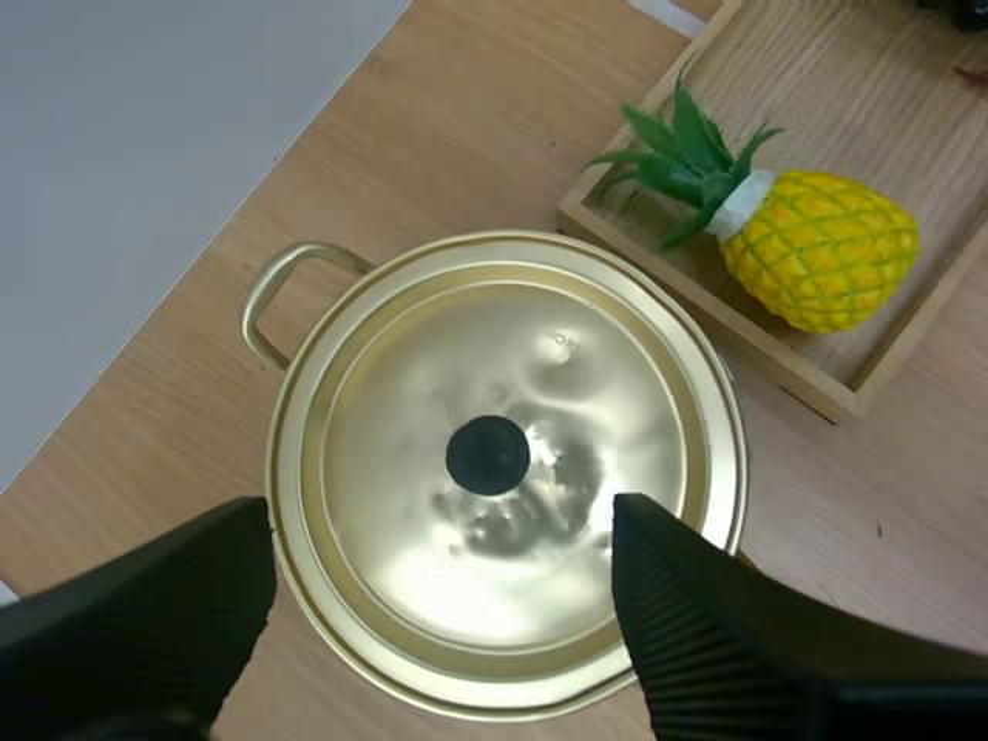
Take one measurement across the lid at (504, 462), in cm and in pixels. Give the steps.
Actual span: about 16.9 cm
Opposite edges: (347, 659), (649, 282)
Span in pixels = sqrt((649 - 347)^2 + (659 - 282)^2) = 483 px
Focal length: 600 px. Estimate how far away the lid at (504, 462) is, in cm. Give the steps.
Depth = focal length * actual span / span in pixels = 600 * 16.9 / 483 = 21.0 cm
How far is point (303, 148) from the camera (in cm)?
32.3
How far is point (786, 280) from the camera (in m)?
0.23
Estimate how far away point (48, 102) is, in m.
0.35
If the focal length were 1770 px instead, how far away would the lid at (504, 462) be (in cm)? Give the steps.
Depth = focal length * actual span / span in pixels = 1770 * 16.9 / 483 = 61.9 cm
